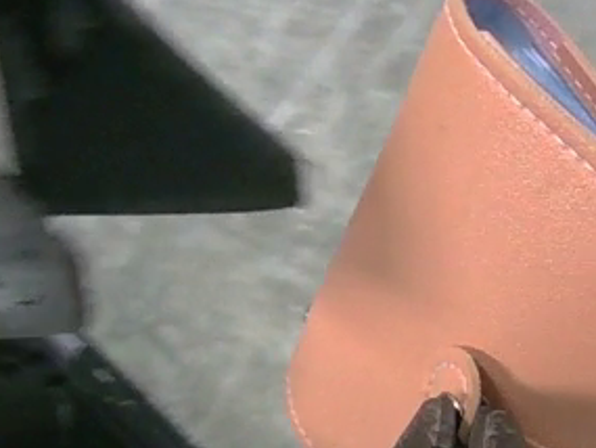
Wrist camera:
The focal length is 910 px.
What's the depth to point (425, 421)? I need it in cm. about 13.1 centimetres
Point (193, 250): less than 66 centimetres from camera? yes
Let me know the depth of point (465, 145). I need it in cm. about 14.2 centimetres
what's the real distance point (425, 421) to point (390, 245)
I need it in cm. about 4.0 centimetres
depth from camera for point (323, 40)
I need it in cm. about 43.1 centimetres
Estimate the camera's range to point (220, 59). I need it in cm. about 48.1 centimetres
